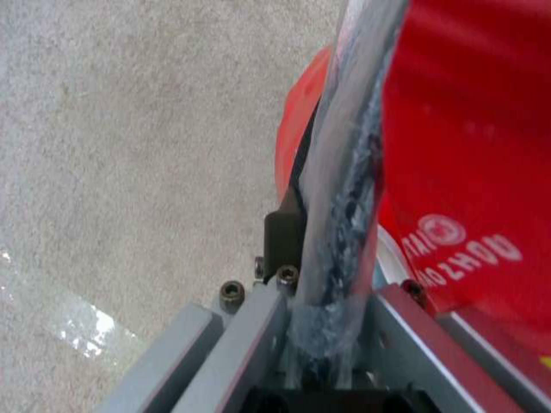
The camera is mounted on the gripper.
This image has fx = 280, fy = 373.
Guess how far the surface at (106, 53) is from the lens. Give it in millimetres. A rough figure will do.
Somewhere near 385mm.

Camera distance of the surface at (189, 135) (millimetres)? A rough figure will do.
About 404mm.

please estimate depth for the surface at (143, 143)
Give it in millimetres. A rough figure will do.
389mm, roughly.

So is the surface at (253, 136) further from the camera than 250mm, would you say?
Yes.

